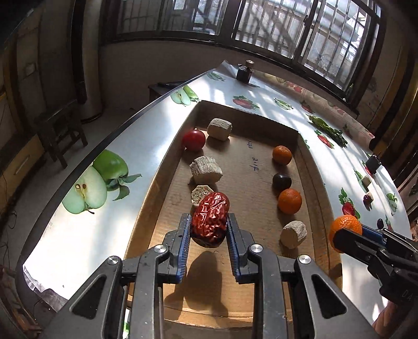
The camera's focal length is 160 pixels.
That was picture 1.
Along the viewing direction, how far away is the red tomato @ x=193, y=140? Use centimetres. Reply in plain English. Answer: Somewhere near 20.6 cm.
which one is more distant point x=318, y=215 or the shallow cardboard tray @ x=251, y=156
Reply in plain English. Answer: The shallow cardboard tray @ x=251, y=156 is further.
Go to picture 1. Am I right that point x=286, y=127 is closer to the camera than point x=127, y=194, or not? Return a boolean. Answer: False
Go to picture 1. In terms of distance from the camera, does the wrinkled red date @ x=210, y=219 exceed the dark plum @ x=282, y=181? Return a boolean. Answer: False
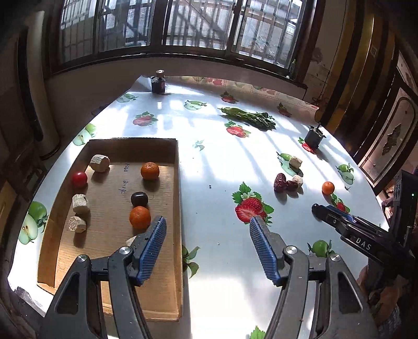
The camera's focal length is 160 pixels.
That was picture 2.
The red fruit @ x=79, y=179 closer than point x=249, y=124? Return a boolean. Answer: True
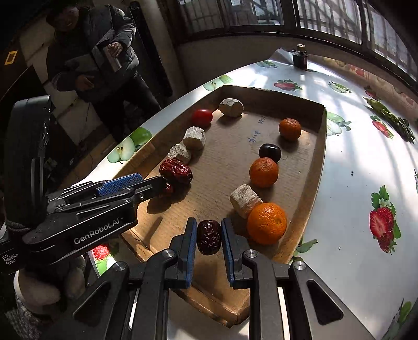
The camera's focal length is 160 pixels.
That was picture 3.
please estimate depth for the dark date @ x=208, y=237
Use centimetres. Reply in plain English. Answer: The depth is 11.0 cm.
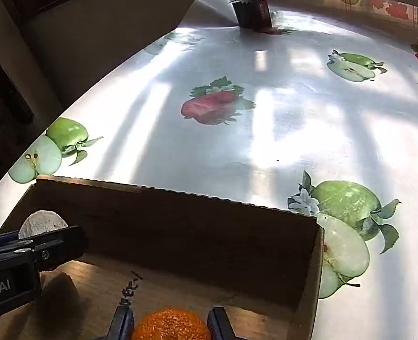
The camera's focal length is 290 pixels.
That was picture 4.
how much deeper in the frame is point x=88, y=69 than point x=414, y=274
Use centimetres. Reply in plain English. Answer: It's 141.9 cm deeper.
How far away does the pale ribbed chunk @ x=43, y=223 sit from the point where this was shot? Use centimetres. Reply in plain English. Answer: Close to 15.2 cm.
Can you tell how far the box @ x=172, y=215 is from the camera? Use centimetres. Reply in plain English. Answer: Around 16.5 cm.
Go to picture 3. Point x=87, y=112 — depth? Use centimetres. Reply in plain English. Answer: That's 134.5 cm.
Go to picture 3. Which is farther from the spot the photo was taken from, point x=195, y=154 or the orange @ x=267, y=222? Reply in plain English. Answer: I think point x=195, y=154.
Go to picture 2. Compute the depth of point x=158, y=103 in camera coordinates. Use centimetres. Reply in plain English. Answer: Around 49.7 cm.
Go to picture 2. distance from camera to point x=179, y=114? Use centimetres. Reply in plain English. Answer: That's 45.4 cm.
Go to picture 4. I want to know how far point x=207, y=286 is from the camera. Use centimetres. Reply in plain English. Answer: It's 15.1 cm away.
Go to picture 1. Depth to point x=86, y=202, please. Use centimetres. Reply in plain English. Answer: Looks like 13.0 cm.
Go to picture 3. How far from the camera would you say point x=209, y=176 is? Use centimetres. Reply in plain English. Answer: The depth is 19.2 cm.
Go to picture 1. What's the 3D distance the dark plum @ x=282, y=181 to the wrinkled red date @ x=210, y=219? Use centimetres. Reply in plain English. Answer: That's roughly 13.1 cm.
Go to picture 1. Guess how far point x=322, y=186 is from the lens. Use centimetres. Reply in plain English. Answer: 18.4 cm, roughly.
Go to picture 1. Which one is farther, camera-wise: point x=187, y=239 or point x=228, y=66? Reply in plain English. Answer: Point x=228, y=66 is the more distant one.
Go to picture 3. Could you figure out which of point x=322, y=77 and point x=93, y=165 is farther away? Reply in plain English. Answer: Point x=93, y=165, I'd say.
